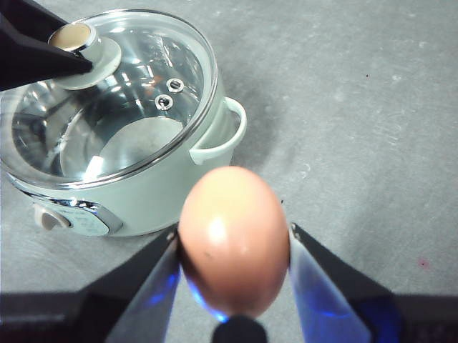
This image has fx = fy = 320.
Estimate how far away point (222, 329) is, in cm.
7.4
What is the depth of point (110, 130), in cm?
44.5
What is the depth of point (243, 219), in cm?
10.8
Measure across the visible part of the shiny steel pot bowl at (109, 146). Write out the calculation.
Real size: about 23.8 cm
Edges: (35, 209), (207, 43)
Size in the image = sqrt((207 - 35)^2 + (209 - 43)^2) = 239 px
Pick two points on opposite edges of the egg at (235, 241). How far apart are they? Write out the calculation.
Real size: about 3.9 cm
Edges: (180, 247), (288, 237)
Size in the image = sqrt((288 - 180)^2 + (247 - 237)^2) = 108 px
